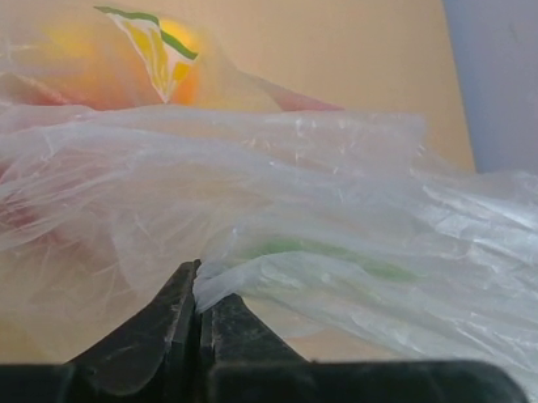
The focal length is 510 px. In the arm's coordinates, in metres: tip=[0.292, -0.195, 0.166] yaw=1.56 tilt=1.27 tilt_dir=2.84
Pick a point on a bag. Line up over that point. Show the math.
Bag: at (15, 223)
Where the gripper would land: (7, 303)
Gap right in the image ≈ -0.009 m
Gap up in the image ≈ 0.034 m
Image right, in the arm's axes = (cos(yaw), sin(yaw)) = (cos(1.56), sin(1.56)) = (0.011, 1.000)
Image up, in the arm's axes = (-sin(yaw), cos(yaw)) = (-1.000, 0.011)
Move = gap right · image right + gap up · image up = -0.009 · (0.011, 1.000) + 0.034 · (-1.000, 0.011) = (-0.034, -0.009) m
Goal = tip + move = (0.292, -0.195) + (-0.034, -0.009) = (0.258, -0.204) m
Length of the move = √((-0.034)² + (-0.009)²) = 0.035 m
Already lined up (within 0.02 m)? 0.035 ≥ 0.02, so no
